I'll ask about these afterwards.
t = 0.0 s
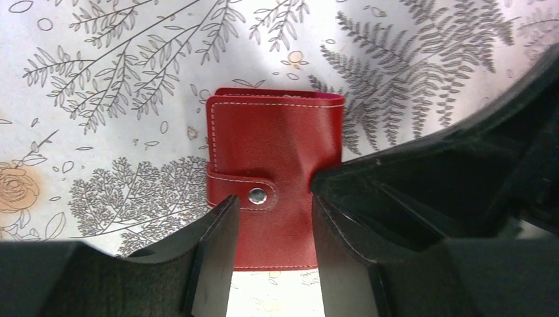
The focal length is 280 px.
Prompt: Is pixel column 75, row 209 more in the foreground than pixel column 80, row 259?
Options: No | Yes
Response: No

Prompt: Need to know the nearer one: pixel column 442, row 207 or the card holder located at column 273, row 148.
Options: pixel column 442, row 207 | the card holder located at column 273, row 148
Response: pixel column 442, row 207

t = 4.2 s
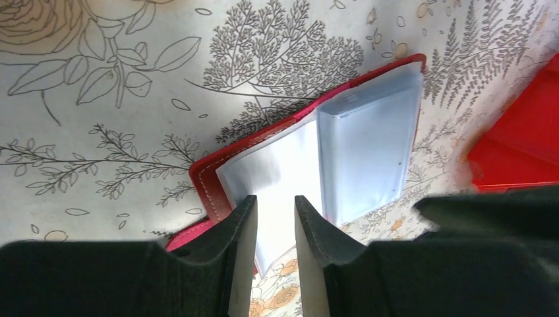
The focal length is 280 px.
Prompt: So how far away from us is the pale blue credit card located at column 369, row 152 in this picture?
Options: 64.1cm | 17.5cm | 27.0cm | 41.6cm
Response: 17.5cm

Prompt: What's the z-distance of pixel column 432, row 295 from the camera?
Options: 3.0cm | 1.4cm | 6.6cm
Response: 3.0cm

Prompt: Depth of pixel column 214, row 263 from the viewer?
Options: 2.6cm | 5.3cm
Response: 5.3cm

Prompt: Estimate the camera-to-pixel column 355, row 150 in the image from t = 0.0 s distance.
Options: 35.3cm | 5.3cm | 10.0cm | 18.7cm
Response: 18.7cm

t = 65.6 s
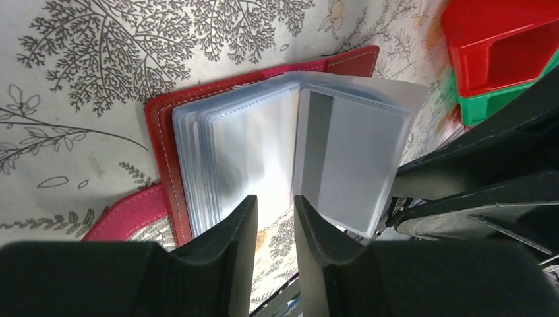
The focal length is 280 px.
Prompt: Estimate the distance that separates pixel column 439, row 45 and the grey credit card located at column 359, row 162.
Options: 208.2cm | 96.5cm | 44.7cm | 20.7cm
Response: 20.7cm

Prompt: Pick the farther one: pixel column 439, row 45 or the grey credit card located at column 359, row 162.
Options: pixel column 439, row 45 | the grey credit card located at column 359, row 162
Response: pixel column 439, row 45

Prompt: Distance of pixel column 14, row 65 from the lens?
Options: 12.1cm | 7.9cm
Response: 7.9cm

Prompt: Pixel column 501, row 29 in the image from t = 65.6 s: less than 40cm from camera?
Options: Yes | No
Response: Yes

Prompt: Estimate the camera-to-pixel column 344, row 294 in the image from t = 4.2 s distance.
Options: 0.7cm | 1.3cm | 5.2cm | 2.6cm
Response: 5.2cm

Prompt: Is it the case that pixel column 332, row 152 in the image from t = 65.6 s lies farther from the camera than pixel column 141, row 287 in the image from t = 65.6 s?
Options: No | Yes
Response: Yes

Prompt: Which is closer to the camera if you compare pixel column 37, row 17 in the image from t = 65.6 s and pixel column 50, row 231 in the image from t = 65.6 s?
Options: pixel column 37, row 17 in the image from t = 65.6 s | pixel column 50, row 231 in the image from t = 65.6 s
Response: pixel column 37, row 17 in the image from t = 65.6 s

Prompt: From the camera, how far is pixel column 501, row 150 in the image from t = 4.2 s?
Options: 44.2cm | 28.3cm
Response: 28.3cm

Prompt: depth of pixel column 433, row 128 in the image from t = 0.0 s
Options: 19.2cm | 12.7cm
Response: 19.2cm

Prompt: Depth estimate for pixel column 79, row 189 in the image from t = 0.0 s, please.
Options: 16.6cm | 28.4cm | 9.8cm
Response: 16.6cm

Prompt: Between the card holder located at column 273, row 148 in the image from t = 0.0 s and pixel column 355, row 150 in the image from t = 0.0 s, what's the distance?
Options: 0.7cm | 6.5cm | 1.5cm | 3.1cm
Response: 6.5cm

